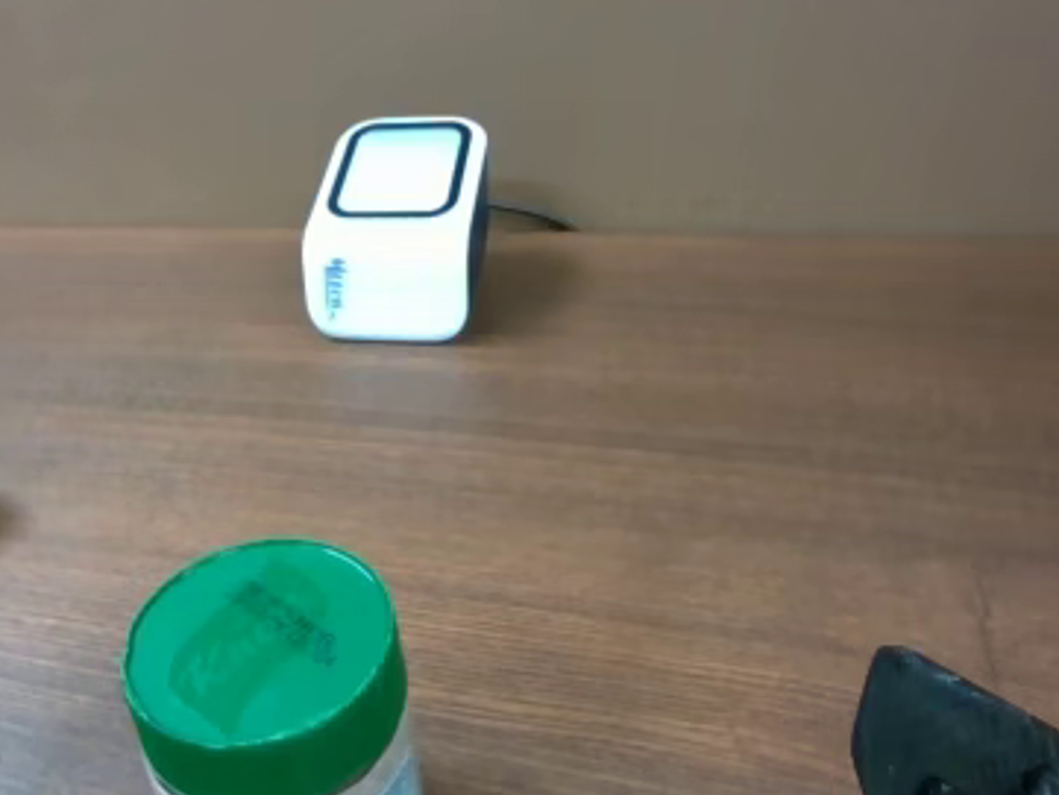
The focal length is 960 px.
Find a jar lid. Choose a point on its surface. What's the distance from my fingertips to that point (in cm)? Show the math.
Where the fingertips would meet: at (397, 692), depth ≈ 9.5 cm
Jar lid: at (262, 670), depth ≈ 21.4 cm
Ahead = object depth − fingertip depth = 21.4 − 9.5 = 11.9 cm
Right of the fingertips ≈ -3.1 cm
Down from the fingertips ≈ 3.9 cm
Distance = √(ahead² + right² + down²) = √(11.9² + (-3.1)² + 3.9²) = 12.9 cm
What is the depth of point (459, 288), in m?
0.50
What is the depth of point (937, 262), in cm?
54.1
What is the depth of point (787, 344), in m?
0.48
